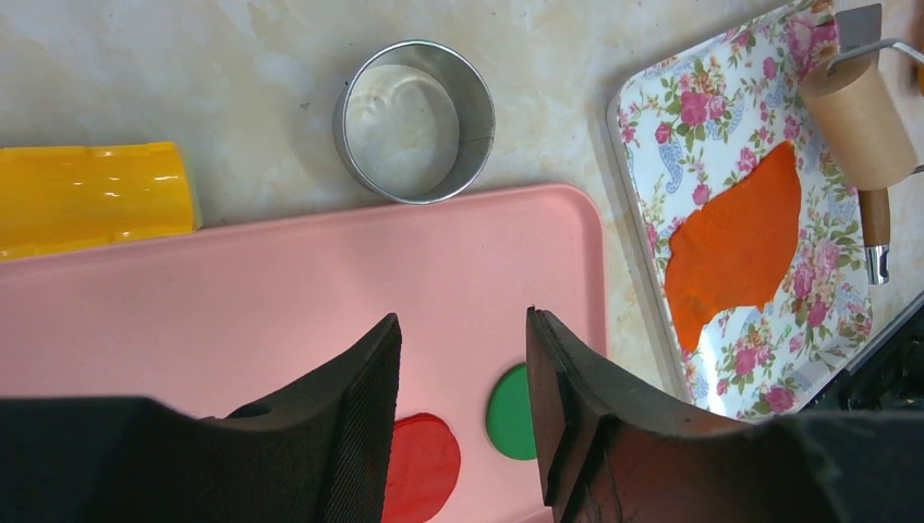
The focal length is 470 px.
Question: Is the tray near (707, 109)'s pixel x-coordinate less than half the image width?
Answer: no

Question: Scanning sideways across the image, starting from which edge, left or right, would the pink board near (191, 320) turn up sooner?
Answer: left

